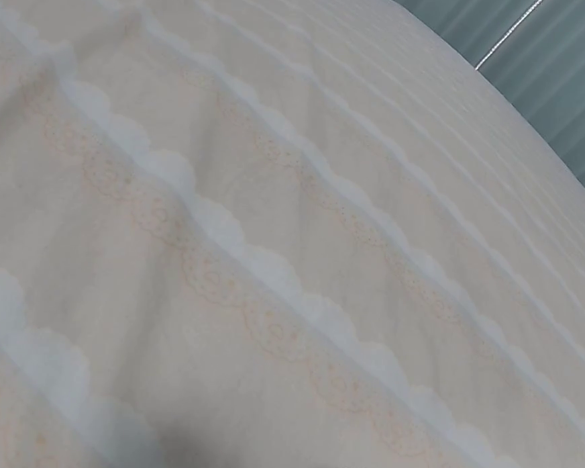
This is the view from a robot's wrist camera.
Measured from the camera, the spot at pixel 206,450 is 8.4 centimeters away.
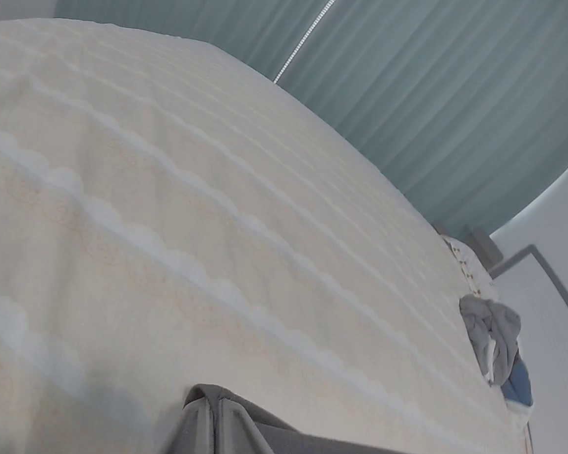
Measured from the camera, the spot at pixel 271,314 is 15.1 centimeters away.
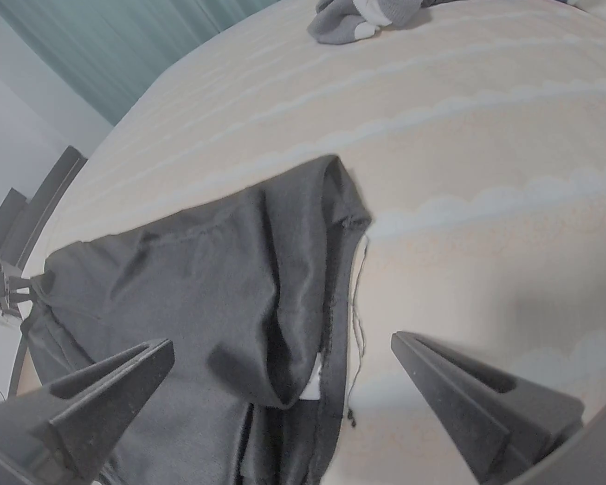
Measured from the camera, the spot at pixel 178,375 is 11.5 centimeters away.
